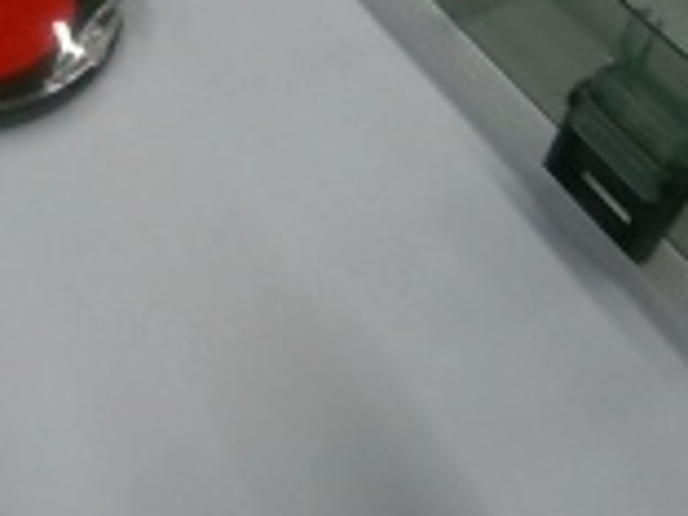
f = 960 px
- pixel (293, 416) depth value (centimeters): 17
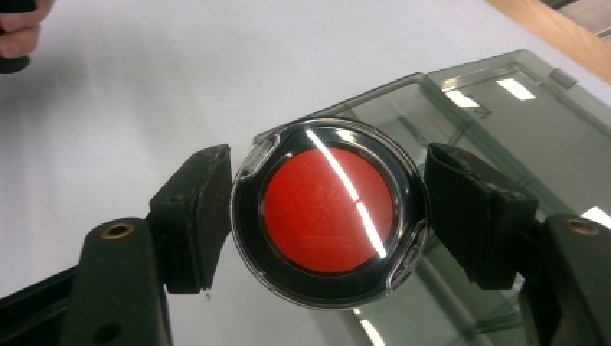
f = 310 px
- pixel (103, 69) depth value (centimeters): 27
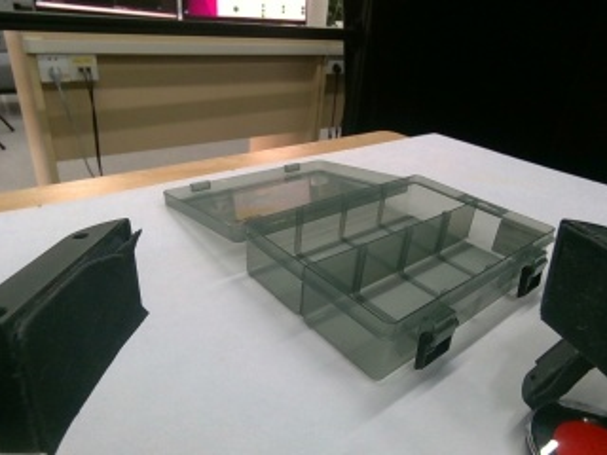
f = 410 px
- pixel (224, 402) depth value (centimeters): 20
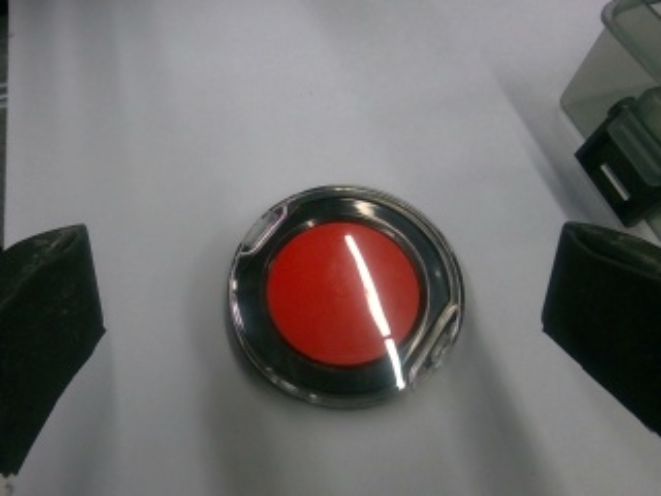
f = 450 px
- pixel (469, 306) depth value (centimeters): 13
